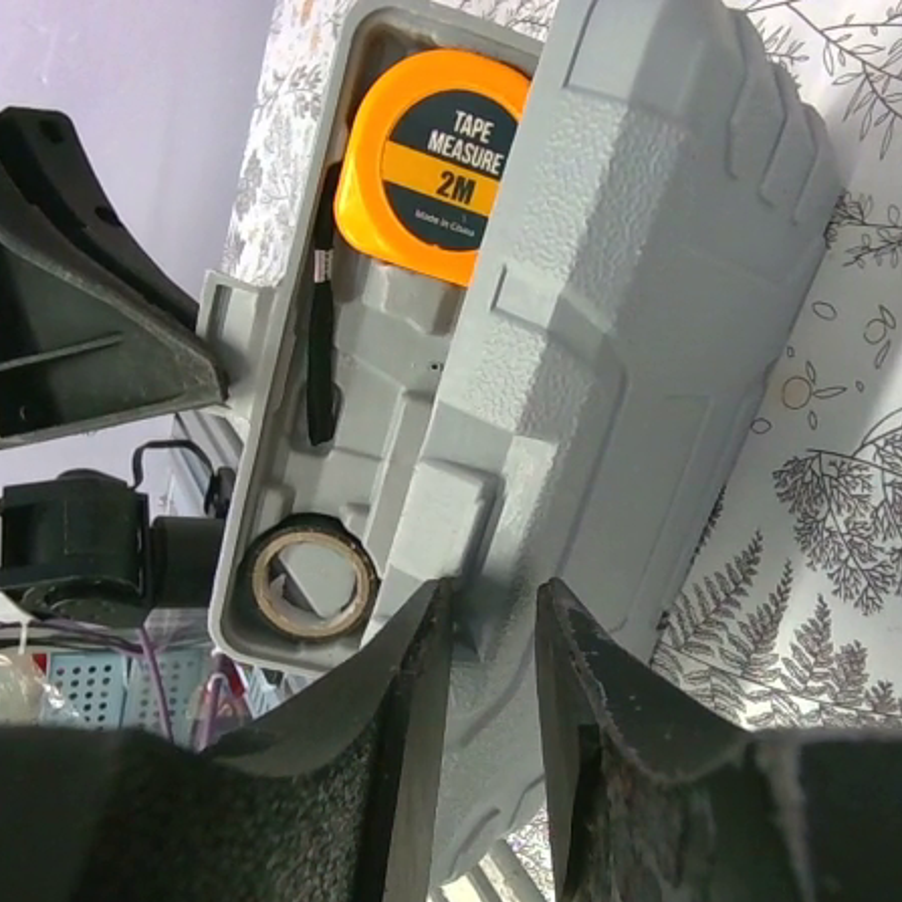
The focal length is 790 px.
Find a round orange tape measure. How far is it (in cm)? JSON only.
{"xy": [436, 152], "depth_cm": 17.8}
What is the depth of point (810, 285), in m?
0.211
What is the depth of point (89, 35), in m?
0.612
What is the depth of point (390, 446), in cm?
23.9
